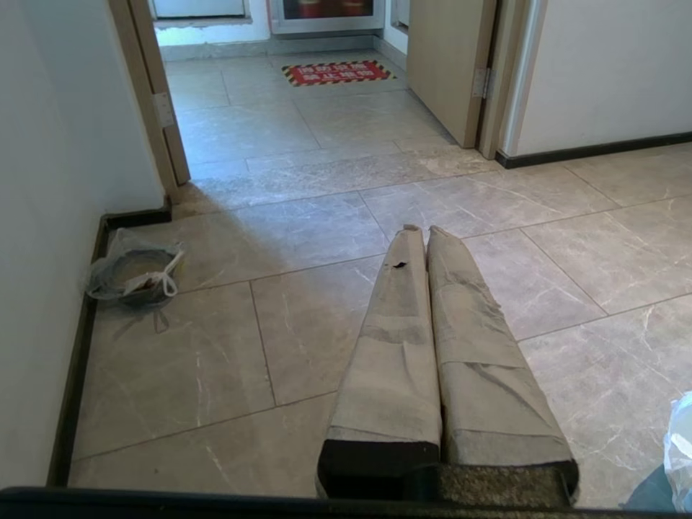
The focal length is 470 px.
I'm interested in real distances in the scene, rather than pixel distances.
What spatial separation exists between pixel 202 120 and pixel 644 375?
6.500 ft

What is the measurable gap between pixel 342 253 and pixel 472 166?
74.8 centimetres

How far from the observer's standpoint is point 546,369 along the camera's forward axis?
991 mm

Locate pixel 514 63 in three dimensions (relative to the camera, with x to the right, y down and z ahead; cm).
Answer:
(58.0, -67.7, 158.3)

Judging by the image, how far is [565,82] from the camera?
162.9cm

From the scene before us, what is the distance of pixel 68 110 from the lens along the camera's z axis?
1253 mm

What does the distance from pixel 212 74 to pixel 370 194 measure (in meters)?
1.649

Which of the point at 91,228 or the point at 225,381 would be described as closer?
the point at 225,381

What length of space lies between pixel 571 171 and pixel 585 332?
2.914 feet

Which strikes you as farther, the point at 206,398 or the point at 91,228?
the point at 91,228

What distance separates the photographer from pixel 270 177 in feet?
5.635

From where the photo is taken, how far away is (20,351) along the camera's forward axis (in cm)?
79.2

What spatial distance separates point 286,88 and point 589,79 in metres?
1.530

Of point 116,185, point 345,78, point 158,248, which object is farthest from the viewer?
point 345,78

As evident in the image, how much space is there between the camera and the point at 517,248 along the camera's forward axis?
1.352 m

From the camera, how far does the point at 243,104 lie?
236.2 centimetres

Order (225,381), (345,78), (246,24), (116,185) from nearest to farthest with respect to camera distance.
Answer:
1. (225,381)
2. (116,185)
3. (345,78)
4. (246,24)

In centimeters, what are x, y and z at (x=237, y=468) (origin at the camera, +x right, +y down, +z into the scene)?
(-19.1, 37.1, 83.6)

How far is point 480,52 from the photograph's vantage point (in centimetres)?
167.4

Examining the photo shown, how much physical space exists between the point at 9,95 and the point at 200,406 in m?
0.710

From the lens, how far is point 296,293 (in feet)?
3.972

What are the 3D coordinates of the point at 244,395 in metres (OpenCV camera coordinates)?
(-0.204, 0.277, 0.960)

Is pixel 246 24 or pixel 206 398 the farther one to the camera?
pixel 246 24
